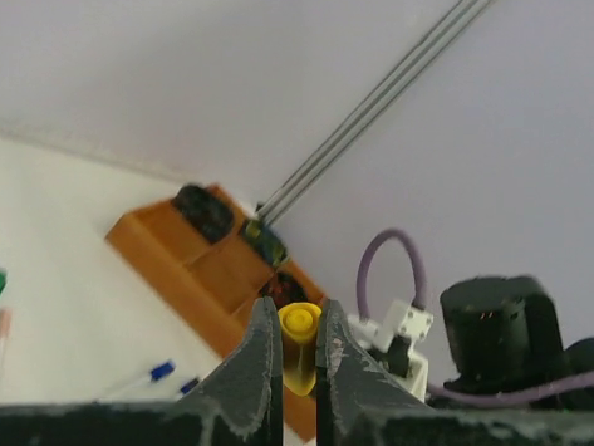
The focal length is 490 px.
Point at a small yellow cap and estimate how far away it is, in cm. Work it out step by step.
Location: (300, 352)
Opposite edges: (299, 303), (299, 396)
Size in the image = 396 − 303 = 93 px
Physical size ≈ 2.6 cm
Depth = focal length × physical size ÷ size in the image = 490 × 2.6 ÷ 93 = 13.7 cm
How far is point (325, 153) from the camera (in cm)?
95.5
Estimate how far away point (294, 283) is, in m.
0.693
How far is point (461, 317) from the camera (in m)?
0.315
